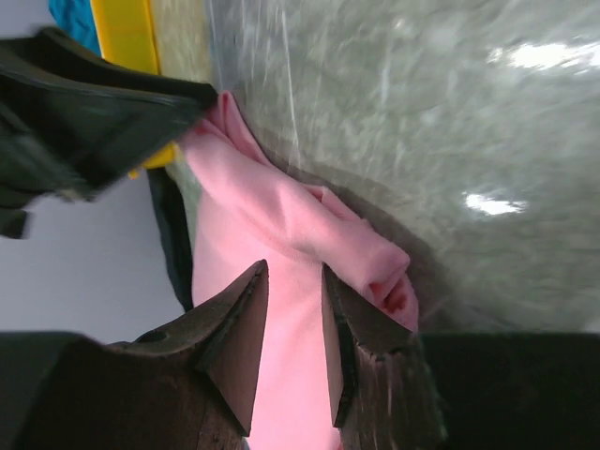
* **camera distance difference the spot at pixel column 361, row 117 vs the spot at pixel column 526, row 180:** 4.5 cm
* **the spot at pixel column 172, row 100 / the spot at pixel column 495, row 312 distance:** 19.2 cm
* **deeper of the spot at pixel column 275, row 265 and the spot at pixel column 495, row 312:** the spot at pixel column 275, row 265
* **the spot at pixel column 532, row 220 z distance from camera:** 7.7 cm
